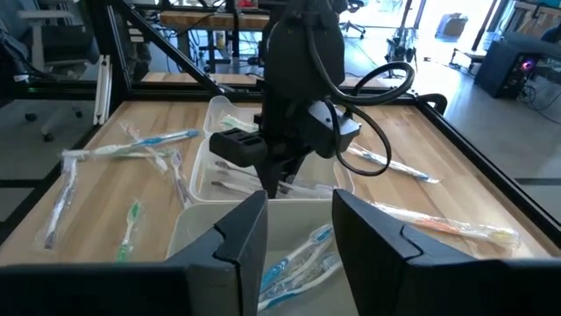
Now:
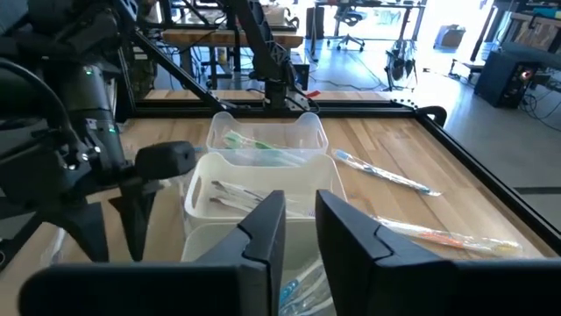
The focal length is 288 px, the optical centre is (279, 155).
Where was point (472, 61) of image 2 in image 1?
[474, 51]
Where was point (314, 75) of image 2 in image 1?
hidden
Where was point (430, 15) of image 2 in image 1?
[432, 3]
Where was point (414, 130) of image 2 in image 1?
[414, 117]
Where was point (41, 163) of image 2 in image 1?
moved
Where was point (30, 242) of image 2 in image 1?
[24, 223]
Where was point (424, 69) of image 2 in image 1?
[425, 58]
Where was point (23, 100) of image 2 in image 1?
moved
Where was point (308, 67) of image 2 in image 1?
hidden
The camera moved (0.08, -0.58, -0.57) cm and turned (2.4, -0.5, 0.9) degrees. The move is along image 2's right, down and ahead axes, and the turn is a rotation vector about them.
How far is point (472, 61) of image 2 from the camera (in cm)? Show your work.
Same point in image 1: (474, 51)
Lens distortion: small
Corrected for the turn = (474, 51) rotated by (-2.4, 0.5, -0.9) degrees = (473, 61)
Parallax in x = 473 - 472 = 1 px, too small to triangulate
Estimated depth ~ 353.6 cm
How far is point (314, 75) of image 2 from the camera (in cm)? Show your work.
Same point in image 1: hidden, so can't triangulate
Estimated depth ~ 342.9 cm
